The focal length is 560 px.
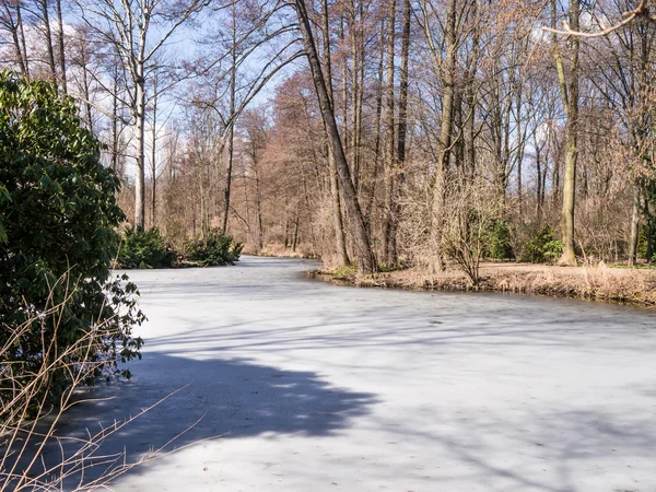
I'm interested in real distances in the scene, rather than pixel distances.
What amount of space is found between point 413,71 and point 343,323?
11.4 m

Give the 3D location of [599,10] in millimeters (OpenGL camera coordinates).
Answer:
(8637, 7490, -17906)

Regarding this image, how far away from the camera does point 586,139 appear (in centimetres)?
2420

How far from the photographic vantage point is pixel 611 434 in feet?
11.9

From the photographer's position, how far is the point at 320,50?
1839 cm

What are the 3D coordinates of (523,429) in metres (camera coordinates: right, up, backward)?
(1.28, -1.20, -3.70)

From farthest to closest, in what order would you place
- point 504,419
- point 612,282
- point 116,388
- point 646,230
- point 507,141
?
point 507,141, point 646,230, point 612,282, point 116,388, point 504,419

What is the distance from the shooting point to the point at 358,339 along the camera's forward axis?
6637 millimetres

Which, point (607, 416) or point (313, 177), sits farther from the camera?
point (313, 177)

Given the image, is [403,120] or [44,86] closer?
[44,86]

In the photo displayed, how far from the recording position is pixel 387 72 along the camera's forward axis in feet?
57.4

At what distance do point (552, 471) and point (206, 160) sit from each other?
110 ft

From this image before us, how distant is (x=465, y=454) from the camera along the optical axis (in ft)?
10.8

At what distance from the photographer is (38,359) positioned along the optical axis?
3701 millimetres

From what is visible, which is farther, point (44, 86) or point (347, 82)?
point (347, 82)

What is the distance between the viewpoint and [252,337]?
6.69m

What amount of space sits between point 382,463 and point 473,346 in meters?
3.47

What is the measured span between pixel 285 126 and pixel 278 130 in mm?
2499

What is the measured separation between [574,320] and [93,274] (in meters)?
7.05

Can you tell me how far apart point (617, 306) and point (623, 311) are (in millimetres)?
667

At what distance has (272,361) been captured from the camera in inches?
217

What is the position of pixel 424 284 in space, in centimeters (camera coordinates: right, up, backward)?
(226, -90, -1313)

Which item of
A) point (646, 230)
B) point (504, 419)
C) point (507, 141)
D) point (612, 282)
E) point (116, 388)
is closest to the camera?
point (504, 419)
